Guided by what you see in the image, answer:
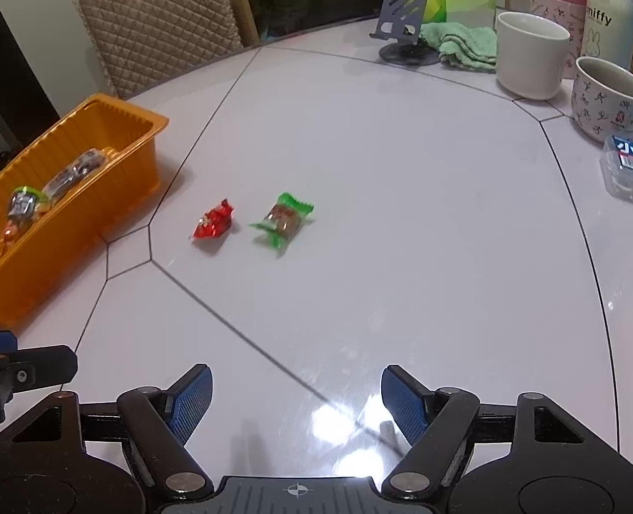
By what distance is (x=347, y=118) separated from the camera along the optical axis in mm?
374

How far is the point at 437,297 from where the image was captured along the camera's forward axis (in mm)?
235

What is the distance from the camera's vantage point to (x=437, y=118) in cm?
35.3

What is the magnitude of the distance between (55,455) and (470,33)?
1.822ft

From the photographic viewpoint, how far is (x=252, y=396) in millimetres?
214

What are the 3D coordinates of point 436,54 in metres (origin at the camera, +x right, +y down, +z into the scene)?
(0.162, -0.272, 0.444)

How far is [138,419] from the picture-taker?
73mm

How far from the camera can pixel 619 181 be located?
25.2cm

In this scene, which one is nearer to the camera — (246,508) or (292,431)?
(246,508)

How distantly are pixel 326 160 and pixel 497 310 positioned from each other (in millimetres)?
195

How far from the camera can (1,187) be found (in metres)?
0.35

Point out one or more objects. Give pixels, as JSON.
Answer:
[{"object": "white flask", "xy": [611, 9]}]

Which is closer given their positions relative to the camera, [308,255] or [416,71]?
[308,255]

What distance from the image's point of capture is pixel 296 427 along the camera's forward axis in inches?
7.84

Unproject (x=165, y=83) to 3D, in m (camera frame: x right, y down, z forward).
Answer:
(-0.238, -0.282, 0.533)

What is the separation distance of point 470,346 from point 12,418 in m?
0.35

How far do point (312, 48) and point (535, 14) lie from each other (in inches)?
12.71

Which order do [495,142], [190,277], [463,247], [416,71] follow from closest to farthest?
[463,247], [190,277], [495,142], [416,71]
